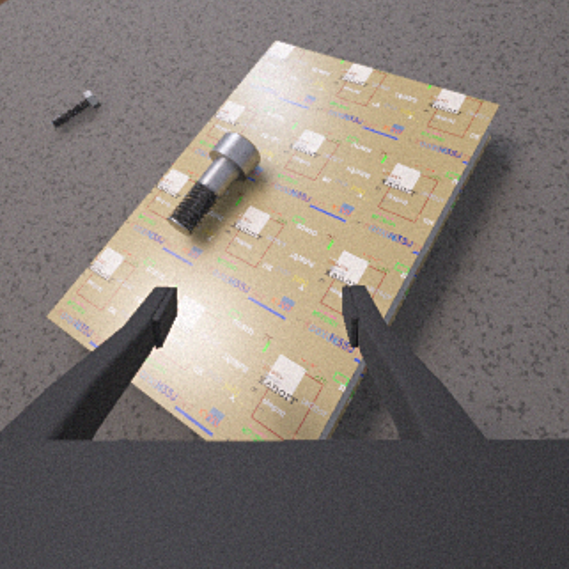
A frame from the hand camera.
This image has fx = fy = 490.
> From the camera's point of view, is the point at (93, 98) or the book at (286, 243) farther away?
The point at (93, 98)
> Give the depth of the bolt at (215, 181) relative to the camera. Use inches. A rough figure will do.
10 inches
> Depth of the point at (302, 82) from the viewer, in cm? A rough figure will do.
29 centimeters
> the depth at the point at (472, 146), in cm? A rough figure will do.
25 centimeters
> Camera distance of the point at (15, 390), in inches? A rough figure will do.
11 inches
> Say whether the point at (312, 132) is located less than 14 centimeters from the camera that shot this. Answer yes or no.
No
